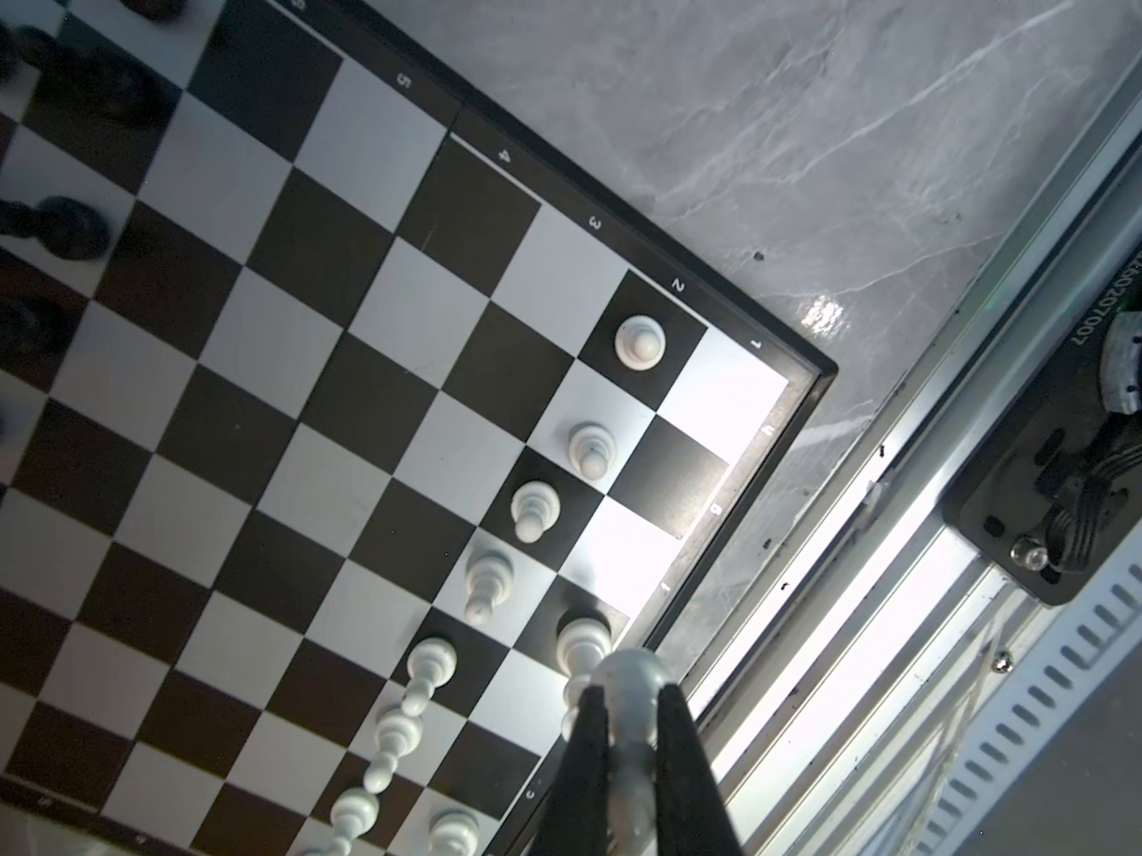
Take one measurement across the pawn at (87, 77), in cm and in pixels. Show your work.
Physical size ≈ 1.6 cm
Opposite edges: (78, 109), (97, 49)
Size in pixels = √((97 − 78)² + (109 − 49)²) = 63 px
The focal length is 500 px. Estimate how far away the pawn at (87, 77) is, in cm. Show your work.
Depth = focal length × physical size / size in pixels = 500 × 1.6 / 63 = 12.7 cm
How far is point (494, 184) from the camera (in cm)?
15.0
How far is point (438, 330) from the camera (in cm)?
15.7
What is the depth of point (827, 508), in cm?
22.0
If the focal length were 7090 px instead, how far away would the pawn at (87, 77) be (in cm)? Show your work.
Depth = focal length × physical size / size in pixels = 7090 × 1.6 / 63 = 180.1 cm
